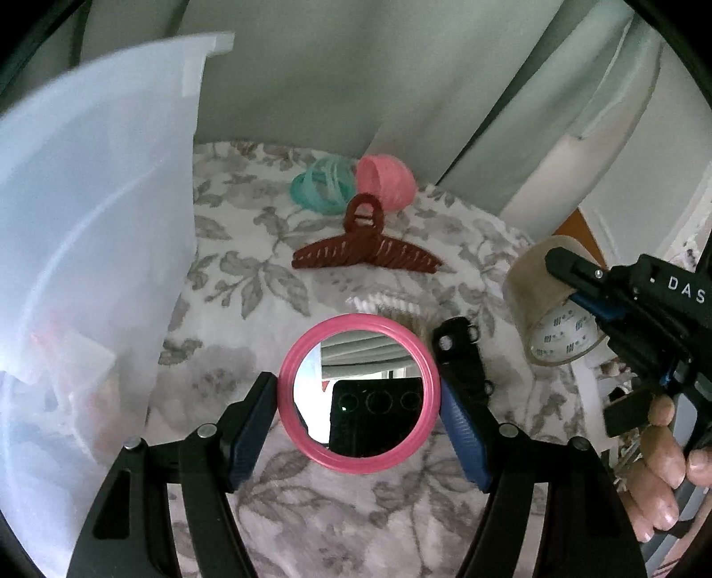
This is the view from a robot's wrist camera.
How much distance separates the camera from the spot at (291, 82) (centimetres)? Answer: roughly 21.3 cm
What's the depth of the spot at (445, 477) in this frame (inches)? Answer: roughly 5.9 in
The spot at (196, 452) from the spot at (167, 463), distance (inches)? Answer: roughly 0.6 in
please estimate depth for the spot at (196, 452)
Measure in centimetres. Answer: roughly 6.2 cm
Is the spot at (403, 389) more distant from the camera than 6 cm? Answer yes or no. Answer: yes
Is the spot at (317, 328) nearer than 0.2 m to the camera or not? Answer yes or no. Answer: yes
